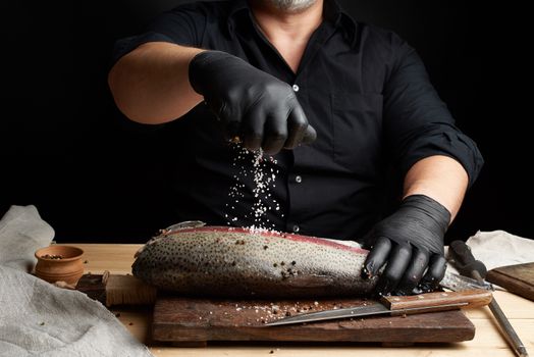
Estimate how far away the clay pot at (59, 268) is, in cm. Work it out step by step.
Edge pixels: (34, 267), (84, 267)
Physical size ≈ 11.0 cm
Size in the image = 84 − 34 = 50 px
Focal length ≈ 680 px
Distance = focal length × physical size / size in the image = 680 × 11.0 / 50 = 149.6 cm
